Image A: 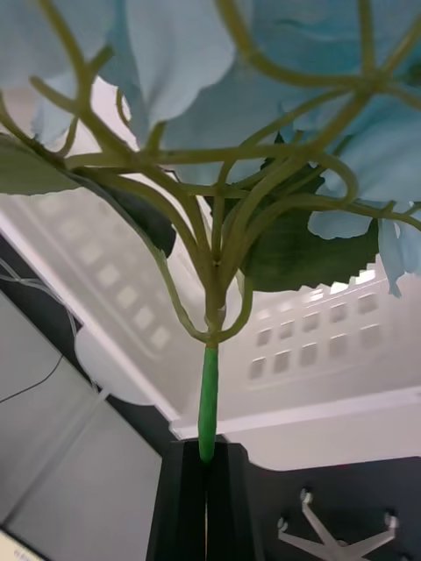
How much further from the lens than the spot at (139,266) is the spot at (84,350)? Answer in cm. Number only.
140.7
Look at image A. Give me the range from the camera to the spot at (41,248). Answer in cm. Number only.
26.9
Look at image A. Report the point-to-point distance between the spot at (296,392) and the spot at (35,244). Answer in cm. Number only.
22.9
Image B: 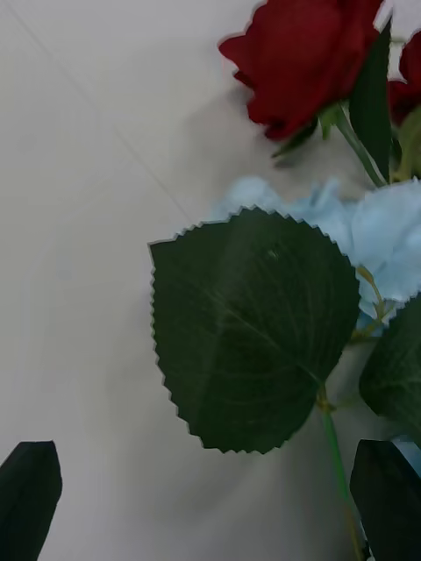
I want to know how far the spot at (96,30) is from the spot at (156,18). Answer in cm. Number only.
4.1
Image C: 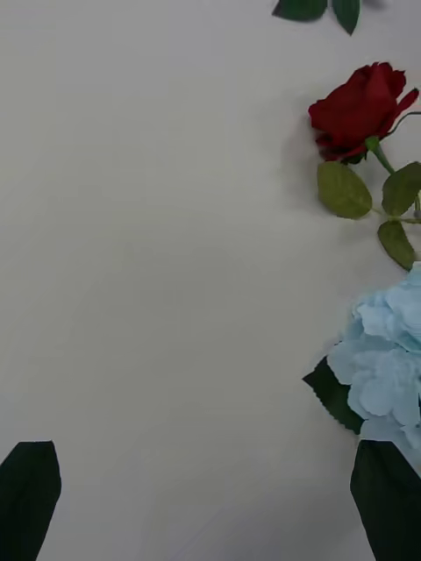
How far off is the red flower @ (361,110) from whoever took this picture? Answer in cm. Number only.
29.1
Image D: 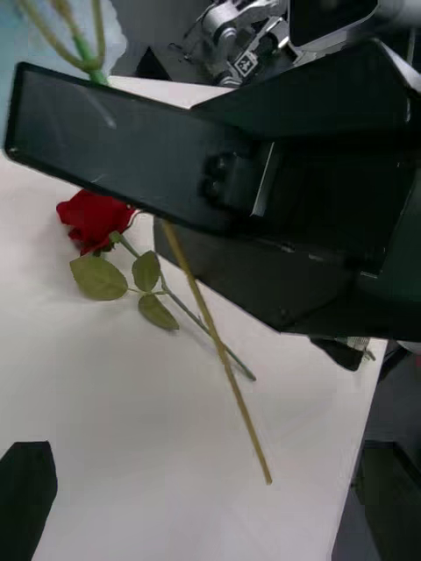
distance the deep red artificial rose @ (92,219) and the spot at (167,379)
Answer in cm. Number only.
18.6
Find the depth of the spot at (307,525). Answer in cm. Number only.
38.9
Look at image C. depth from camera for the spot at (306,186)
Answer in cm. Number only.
32.8
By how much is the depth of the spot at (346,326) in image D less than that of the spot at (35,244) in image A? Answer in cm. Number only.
18.4
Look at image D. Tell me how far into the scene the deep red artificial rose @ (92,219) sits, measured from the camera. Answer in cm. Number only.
35.0
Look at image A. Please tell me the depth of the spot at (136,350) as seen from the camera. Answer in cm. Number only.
30.3
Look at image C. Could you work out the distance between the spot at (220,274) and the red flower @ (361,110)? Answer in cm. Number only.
18.5
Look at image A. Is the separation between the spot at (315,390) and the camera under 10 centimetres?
Nope.
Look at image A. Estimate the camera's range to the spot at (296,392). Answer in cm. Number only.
25.7
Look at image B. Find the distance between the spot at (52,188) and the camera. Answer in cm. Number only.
18.9
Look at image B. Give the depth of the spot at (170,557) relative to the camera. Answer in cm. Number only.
16.8
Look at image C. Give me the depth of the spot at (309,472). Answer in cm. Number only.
26.0
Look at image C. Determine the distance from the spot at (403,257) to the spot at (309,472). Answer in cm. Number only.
21.0
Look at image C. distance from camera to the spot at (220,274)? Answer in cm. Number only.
28.6
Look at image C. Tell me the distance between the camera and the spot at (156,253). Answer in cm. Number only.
28.0
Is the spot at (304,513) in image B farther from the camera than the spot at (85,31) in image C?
Nope.
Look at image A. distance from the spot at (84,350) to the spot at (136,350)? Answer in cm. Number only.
157.5
